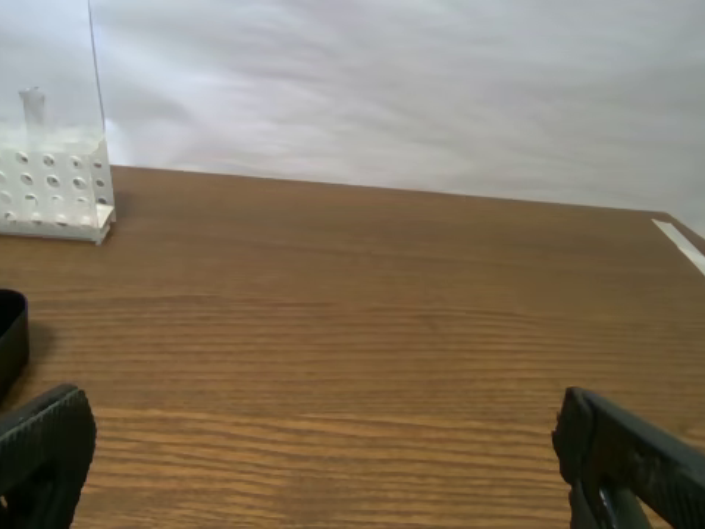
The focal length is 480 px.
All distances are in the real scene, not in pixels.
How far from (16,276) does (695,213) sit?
843 millimetres

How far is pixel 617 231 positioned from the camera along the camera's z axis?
632mm

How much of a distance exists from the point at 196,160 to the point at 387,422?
43.0 cm

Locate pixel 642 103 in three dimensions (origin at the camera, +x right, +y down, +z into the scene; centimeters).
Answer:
(35.8, -19.9, 61.3)

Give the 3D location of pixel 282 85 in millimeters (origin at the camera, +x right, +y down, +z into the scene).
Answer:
(-83, -210, 561)

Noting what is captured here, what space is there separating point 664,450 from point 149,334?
339 millimetres

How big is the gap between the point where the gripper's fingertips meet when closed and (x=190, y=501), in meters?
0.194

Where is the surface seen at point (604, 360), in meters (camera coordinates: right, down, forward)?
(0.207, 0.080, 0.406)

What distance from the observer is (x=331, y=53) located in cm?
54.7

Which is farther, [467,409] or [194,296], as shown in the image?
[194,296]

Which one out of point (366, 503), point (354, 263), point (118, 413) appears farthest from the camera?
point (354, 263)

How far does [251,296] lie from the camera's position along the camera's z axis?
405 millimetres

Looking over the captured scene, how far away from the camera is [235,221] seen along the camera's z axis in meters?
0.509

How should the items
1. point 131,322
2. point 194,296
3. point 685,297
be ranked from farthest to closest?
point 685,297 > point 194,296 > point 131,322

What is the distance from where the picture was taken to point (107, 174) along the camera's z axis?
1.418 ft

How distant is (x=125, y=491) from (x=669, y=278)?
566mm

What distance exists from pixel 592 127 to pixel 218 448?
0.589 metres

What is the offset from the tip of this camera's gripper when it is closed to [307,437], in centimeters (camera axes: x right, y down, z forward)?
(-2.3, 7.7, 19.6)

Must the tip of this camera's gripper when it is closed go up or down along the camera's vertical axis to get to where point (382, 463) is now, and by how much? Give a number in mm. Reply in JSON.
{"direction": "down", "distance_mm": 89}

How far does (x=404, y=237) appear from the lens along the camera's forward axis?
0.532 metres

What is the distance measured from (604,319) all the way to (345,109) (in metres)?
0.363

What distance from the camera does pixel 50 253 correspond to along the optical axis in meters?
0.412

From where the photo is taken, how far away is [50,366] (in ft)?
1.002

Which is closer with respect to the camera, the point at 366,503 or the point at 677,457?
the point at 677,457

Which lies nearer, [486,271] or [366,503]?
[366,503]

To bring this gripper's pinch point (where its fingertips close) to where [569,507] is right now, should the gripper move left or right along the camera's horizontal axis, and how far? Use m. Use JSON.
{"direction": "right", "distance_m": 0.131}

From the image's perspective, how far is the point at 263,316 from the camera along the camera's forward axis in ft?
1.257
